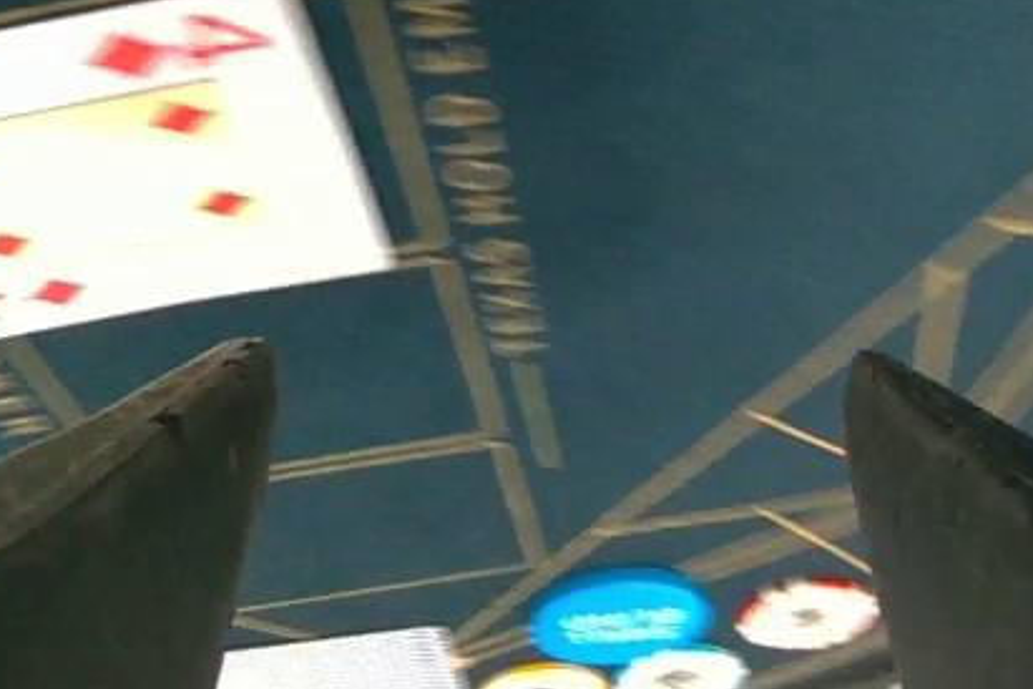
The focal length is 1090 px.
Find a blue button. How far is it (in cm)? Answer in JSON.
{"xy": [617, 614], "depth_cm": 31.1}
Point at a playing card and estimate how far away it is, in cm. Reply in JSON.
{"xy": [91, 164], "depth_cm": 18.4}
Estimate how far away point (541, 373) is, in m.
0.236
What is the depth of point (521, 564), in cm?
29.5
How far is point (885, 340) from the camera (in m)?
0.240
